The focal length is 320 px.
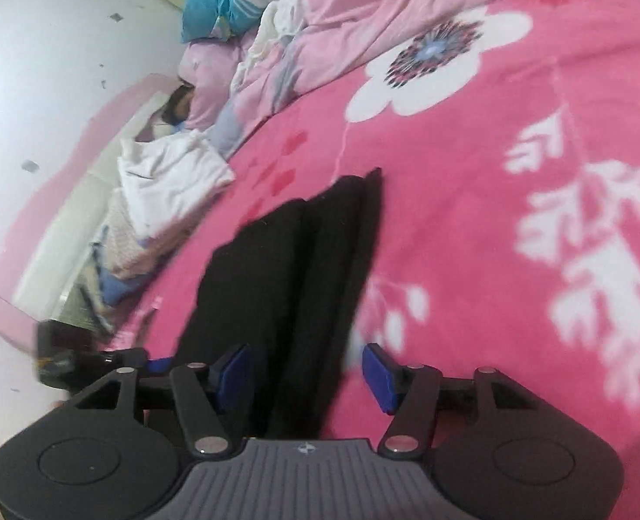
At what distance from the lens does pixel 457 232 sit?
15.3 cm

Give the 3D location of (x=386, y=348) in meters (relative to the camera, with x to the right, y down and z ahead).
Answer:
(0.032, 0.042, 0.148)

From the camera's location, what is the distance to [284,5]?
2.035 ft

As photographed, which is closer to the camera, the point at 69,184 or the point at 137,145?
the point at 137,145

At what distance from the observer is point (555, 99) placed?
139 millimetres

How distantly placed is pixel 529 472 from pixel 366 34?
51.5 centimetres

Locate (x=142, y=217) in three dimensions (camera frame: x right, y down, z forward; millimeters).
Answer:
(-359, -90, 588)

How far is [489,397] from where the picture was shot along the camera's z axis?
0.07 metres

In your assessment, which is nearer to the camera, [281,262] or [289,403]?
[289,403]

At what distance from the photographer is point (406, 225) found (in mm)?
185

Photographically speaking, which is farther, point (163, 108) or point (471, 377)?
point (163, 108)

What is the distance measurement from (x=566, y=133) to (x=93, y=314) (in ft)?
3.39

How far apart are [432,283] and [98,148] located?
1571 mm

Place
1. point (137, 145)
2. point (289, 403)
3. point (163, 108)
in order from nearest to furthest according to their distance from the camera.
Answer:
1. point (289, 403)
2. point (137, 145)
3. point (163, 108)

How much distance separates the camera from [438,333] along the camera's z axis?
132 mm

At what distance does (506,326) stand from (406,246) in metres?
0.08

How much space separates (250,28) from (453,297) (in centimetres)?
100.5

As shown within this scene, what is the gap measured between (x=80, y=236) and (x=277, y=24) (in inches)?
40.97

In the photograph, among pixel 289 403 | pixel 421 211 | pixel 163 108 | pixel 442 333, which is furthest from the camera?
pixel 163 108

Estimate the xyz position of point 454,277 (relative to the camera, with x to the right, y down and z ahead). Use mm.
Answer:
(62, 8, 141)

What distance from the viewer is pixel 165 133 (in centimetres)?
116.2

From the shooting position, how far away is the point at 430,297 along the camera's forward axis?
0.478ft

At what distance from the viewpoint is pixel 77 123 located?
3.748 ft
